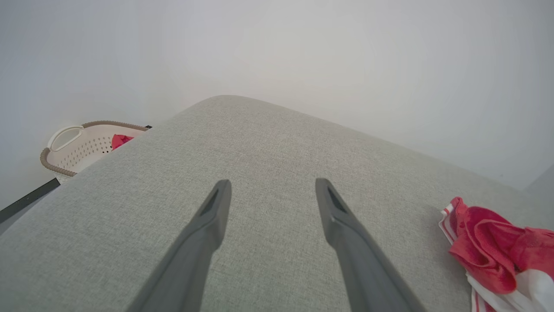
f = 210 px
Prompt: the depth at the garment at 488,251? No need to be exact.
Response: The depth is 19 centimetres.

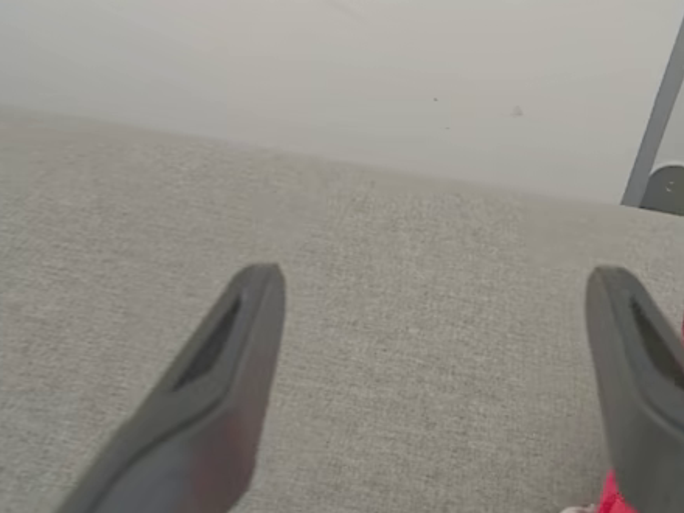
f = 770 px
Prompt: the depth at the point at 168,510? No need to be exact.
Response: The depth is 8 centimetres.

